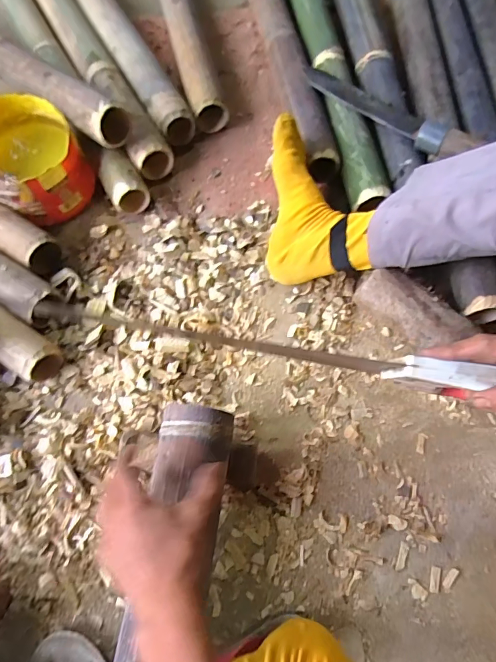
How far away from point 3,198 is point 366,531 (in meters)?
0.648

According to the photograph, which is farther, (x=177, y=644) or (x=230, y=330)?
(x=230, y=330)

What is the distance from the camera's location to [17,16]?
0.758 metres

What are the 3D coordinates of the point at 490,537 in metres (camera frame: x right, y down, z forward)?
(0.287, 0.245, 0.458)

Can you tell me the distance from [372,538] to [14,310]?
0.525 m

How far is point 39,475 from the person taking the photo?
51.4 cm

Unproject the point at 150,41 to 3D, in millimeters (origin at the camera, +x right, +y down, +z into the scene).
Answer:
(-167, -507, 793)

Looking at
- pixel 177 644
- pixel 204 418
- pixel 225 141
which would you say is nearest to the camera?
pixel 177 644

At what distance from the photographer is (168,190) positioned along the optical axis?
0.665 metres

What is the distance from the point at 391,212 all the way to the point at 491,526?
0.389 m

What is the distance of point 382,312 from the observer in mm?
530

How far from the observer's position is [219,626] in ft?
1.450

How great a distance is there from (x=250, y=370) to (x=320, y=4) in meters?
0.635

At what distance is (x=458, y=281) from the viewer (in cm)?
52.7

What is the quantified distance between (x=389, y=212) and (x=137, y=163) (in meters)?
0.371

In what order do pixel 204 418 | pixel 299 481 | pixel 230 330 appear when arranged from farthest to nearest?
pixel 230 330 → pixel 299 481 → pixel 204 418

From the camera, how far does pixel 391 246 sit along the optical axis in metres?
0.496

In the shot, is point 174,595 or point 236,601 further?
point 236,601

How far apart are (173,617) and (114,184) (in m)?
0.539

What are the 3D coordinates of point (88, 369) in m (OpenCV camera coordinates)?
(-0.203, 0.054, 0.557)

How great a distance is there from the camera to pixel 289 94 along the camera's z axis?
637 millimetres

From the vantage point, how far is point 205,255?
2.033 ft

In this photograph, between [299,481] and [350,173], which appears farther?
[350,173]
